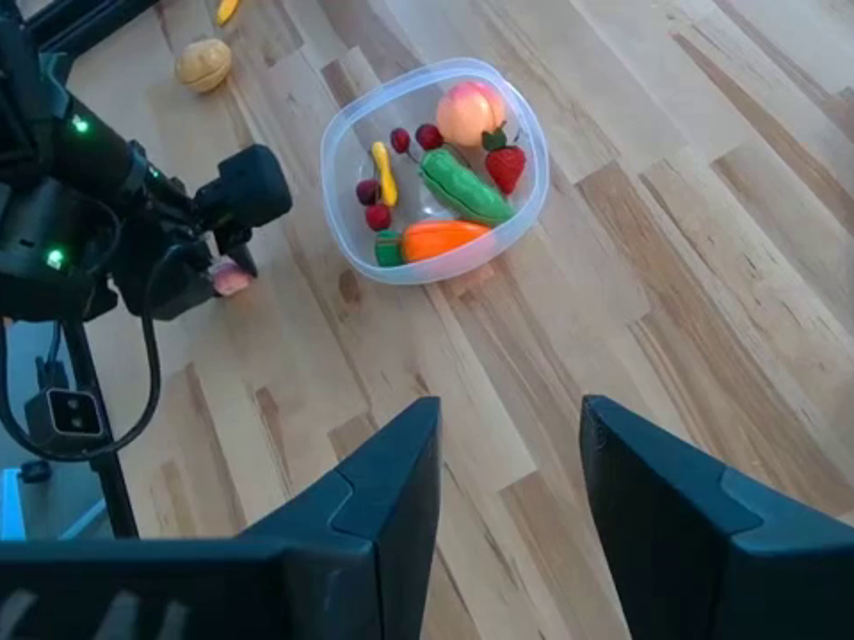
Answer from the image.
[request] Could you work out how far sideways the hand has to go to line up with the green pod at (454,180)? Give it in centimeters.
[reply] left by 1.8 cm
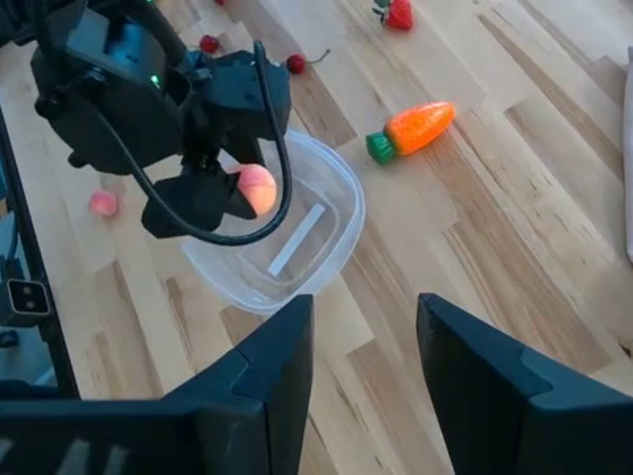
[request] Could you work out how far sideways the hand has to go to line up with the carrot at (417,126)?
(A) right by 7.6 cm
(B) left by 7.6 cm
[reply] (A)
